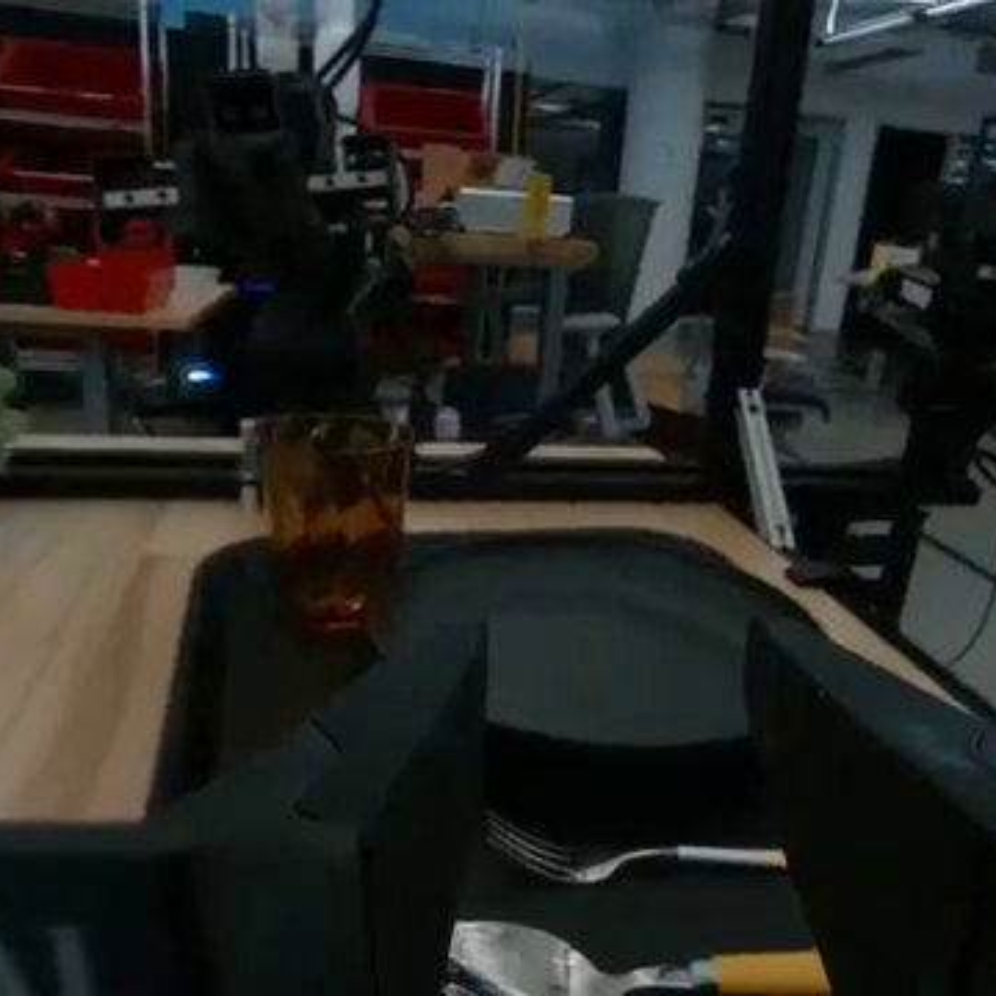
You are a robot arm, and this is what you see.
(1) how much further does the gripper need to advance to be level with the fork at (579, 867)
Answer in inches. A rough figure will do. Format: JSON
Solution: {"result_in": 7}
(2) Teleop check: in the wrist view, should I jog up or down to line up with the fork at (579, 867), and how far, in inches? A rough figure will do. Format: JSON Positive means down.
Solution: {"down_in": 8}
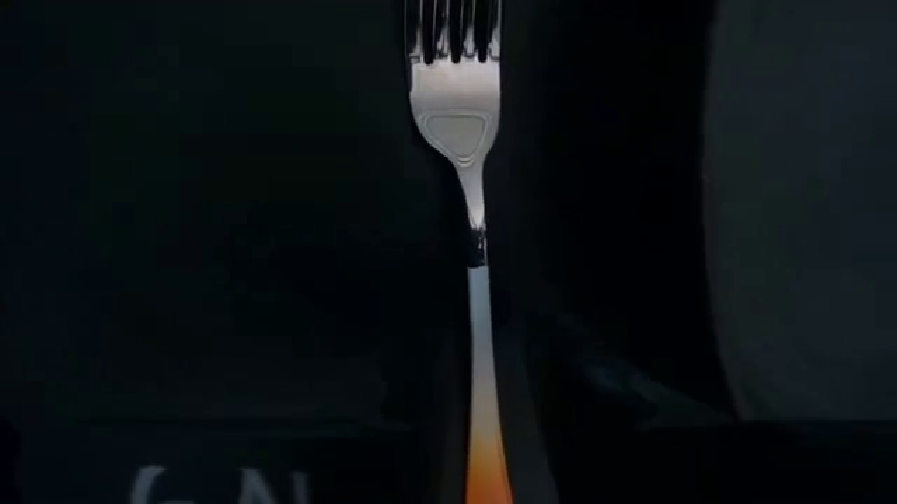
(3) Teleop check: in the wrist view, should I jog up or down to line up with the fork at (453, 27), and how far, in inches? A rough figure will do. Format: JSON Count down as positive.
Solution: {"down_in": -3}
